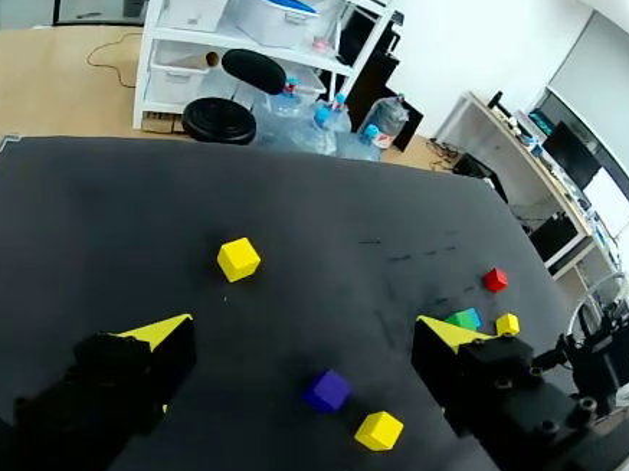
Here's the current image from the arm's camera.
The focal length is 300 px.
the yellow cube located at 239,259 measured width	38mm
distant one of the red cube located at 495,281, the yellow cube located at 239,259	the red cube
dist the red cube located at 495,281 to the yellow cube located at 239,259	452mm
